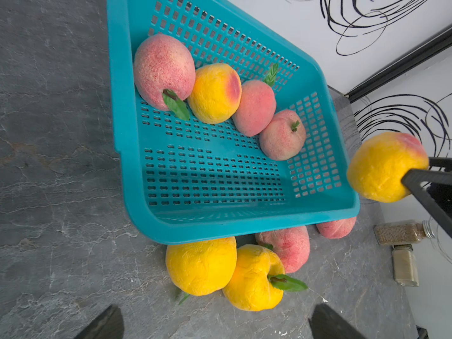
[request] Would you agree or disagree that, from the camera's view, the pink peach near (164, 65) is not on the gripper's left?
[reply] Disagree.
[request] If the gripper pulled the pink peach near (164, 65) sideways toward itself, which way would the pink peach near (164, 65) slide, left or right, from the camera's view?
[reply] Right.
